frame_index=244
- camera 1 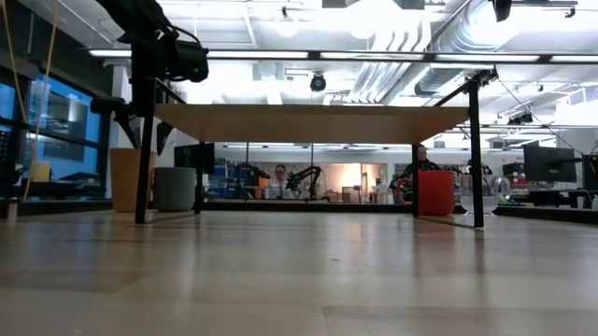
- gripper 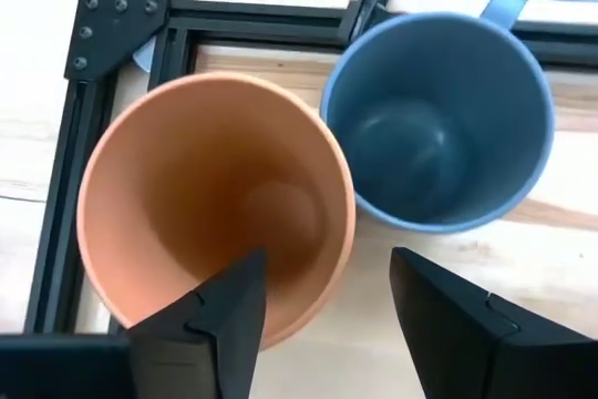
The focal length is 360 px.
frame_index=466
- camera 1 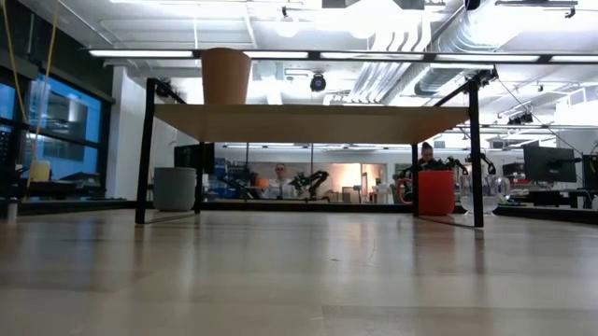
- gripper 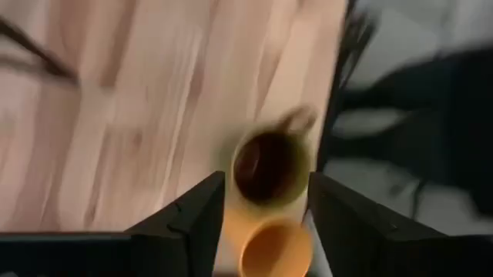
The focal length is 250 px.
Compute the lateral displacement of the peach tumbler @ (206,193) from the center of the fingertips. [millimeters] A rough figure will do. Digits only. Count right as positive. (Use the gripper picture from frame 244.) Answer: -57
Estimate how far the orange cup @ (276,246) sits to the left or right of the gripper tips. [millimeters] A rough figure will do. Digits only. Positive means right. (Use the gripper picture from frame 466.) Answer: +23
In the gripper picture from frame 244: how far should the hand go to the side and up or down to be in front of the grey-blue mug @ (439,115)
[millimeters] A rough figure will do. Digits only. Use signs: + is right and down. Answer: [+72, -31]
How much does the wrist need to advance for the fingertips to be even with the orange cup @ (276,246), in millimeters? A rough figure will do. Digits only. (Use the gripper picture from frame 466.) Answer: 141
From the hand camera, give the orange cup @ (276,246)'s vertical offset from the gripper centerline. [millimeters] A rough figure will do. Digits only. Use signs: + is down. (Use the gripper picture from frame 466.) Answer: +166
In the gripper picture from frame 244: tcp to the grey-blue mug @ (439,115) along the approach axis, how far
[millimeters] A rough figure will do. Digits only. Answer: 125
